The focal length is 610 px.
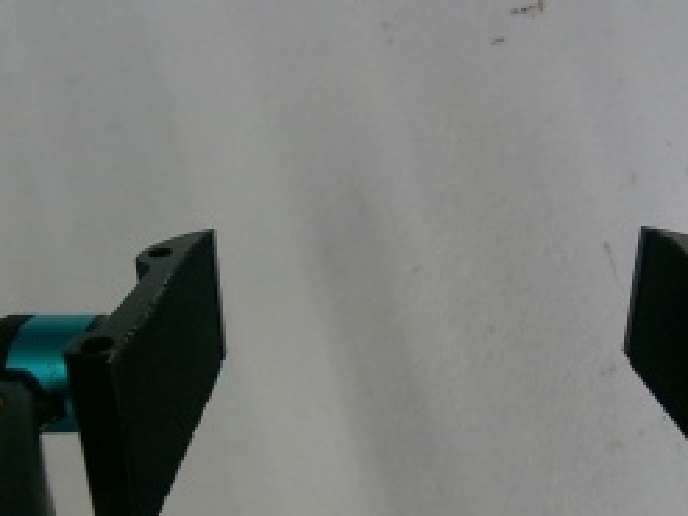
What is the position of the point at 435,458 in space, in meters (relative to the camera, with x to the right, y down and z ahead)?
(0.033, 0.071, 0.218)

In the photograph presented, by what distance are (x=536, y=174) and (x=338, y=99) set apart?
0.08m

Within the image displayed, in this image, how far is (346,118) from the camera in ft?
0.70

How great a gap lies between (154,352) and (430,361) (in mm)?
151

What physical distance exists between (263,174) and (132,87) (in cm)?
5.5

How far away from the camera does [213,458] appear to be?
0.21 metres

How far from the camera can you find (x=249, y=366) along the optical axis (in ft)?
0.70

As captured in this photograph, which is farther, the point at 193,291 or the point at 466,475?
the point at 466,475

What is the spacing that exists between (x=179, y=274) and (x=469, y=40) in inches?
6.51

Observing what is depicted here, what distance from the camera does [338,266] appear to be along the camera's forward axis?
0.21m

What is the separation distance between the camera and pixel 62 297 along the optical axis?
211mm

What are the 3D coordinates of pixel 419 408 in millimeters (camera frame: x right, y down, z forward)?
(27, 53, 217)

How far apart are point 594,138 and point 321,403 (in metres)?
0.14

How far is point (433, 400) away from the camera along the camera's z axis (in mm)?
217

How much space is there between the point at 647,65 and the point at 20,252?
23.5 centimetres

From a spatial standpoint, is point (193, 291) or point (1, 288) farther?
point (1, 288)

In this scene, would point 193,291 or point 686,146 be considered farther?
point 686,146

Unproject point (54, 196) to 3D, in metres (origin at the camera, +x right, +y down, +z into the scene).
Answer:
(-0.100, -0.021, 0.211)

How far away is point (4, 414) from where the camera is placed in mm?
64

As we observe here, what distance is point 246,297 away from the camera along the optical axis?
0.703ft

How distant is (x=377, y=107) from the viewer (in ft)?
0.70
